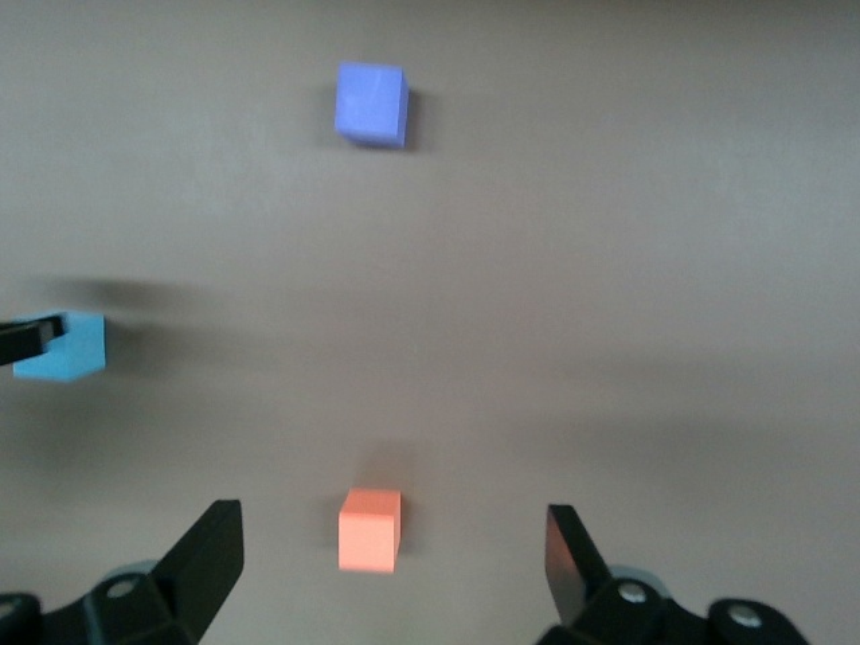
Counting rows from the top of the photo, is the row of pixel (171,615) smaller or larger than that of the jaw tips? The row number is larger for pixel (171,615).
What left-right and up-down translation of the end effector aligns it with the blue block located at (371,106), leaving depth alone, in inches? 1.7 in left and 8.8 in up, then it's aligned.
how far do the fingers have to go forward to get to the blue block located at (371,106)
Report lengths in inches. Approximately 13.7 in.
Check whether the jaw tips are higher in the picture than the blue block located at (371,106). No.
